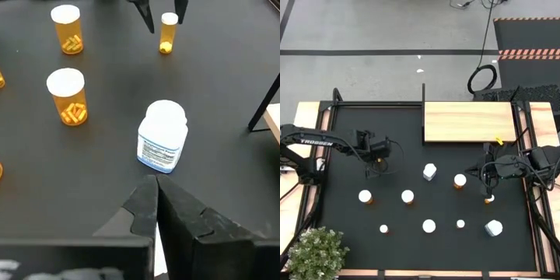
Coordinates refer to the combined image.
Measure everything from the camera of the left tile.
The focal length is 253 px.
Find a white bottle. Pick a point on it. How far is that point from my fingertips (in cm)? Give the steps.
Where the fingertips would meet: pixel (154, 184), depth ≈ 10.9 cm
White bottle: pixel (161, 136), depth ≈ 26.1 cm
Forward = object depth − fingertip depth = 26.1 − 10.9 = 15.2 cm
Right of the fingertips ≈ 2.1 cm
Down from the fingertips ≈ -2.3 cm
Total distance = √(forward² + right² + down²) = √(15.2² + 2.1² + (-2.3)²) = 15.5 cm
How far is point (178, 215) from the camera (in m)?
0.07
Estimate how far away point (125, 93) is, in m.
0.39
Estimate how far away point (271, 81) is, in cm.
40.5
